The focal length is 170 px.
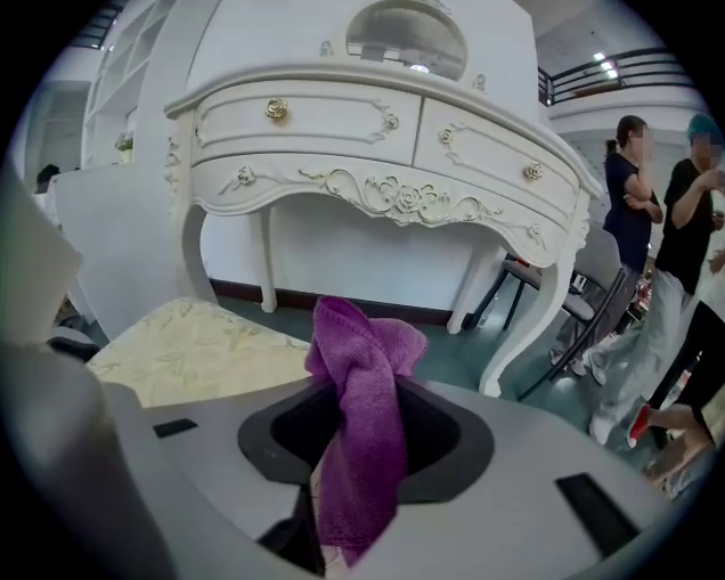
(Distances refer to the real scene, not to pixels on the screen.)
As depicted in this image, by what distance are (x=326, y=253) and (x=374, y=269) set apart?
0.723ft

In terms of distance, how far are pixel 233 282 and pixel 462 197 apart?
1.01 metres

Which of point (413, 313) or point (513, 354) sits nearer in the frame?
point (513, 354)

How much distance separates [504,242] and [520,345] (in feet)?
1.14

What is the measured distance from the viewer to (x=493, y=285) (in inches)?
30.47

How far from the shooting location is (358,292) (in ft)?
2.67

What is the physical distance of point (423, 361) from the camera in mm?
707

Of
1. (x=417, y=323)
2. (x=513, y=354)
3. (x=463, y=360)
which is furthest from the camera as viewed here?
(x=417, y=323)

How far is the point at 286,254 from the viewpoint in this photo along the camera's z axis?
716 millimetres

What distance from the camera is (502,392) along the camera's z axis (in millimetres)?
521

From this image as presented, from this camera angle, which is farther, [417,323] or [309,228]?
[417,323]

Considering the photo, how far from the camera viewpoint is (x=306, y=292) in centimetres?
81.1

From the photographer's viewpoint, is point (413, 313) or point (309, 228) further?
point (413, 313)

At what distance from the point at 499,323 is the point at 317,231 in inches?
46.98

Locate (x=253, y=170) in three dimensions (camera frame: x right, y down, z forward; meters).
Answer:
(-0.164, -0.179, 0.203)

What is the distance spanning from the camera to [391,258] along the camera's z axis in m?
0.73

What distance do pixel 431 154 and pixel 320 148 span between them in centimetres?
16.3

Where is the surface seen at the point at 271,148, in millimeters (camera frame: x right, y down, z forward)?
(-133, -207, 193)

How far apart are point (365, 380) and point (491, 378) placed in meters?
0.64

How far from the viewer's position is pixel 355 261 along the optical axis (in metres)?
0.74

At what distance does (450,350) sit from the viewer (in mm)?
768

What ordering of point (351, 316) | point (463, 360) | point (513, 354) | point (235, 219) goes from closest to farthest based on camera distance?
point (351, 316) < point (513, 354) < point (235, 219) < point (463, 360)

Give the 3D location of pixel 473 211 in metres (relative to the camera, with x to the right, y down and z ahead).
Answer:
(0.181, -0.129, 0.238)
